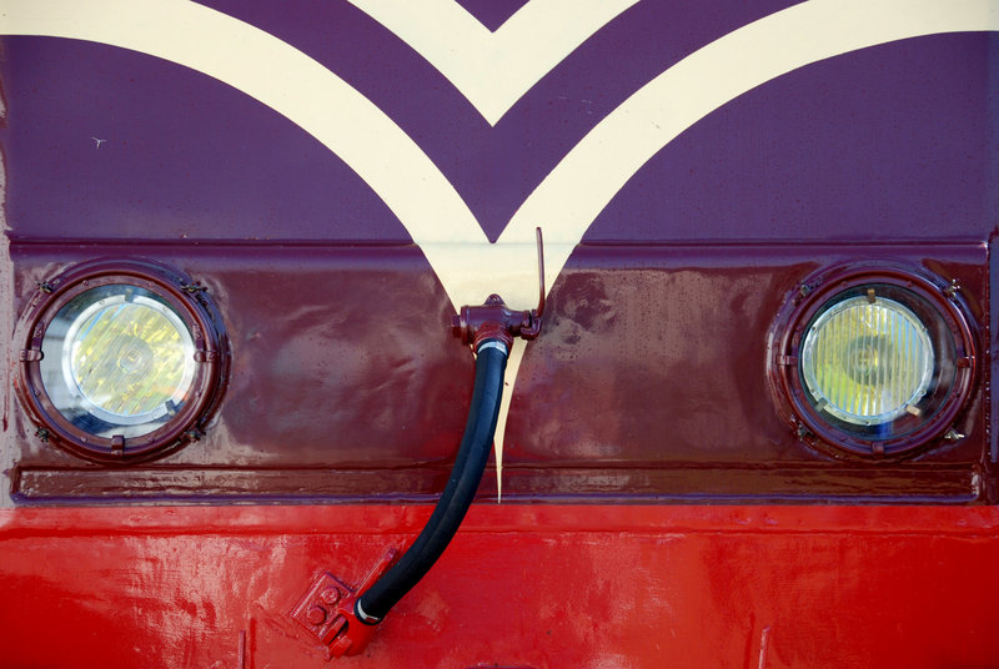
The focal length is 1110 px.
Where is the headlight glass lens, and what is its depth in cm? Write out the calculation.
Pixel: (118, 361)
Edge pixels: (43, 351), (194, 371)
Size in the image = √((194 - 43)² + (371 - 351)²) = 152 px
True size ≈ 20.8 cm
Depth = focal length × true size / size in the image = 1110 × 20.8 / 152 = 151.9 cm
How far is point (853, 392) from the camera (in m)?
1.525
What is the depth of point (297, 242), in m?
1.565
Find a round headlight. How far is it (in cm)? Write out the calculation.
Pixel: (121, 361)
Edge pixels: (44, 438), (199, 291)
Size in the image = √((199 - 44)² + (438 - 291)²) = 214 px
True size ≈ 29.3 cm
Depth = focal length × true size / size in the image = 1110 × 29.3 / 214 = 152.0 cm
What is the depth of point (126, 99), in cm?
156.9
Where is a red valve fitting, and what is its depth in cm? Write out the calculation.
Pixel: (501, 316)
Edge pixels: (462, 341), (543, 288)
Size in the image = √((543 - 462)² + (341 - 288)²) = 97 px
True size ≈ 12.9 cm
Depth = focal length × true size / size in the image = 1110 × 12.9 / 97 = 147.6 cm
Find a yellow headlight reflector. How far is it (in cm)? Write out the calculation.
Pixel: (867, 360)
Edge pixels: (802, 370), (933, 351)
Size in the image = √((933 - 802)² + (370 - 351)²) = 132 px
True size ≈ 18.2 cm
Depth = focal length × true size / size in the image = 1110 × 18.2 / 132 = 153.0 cm
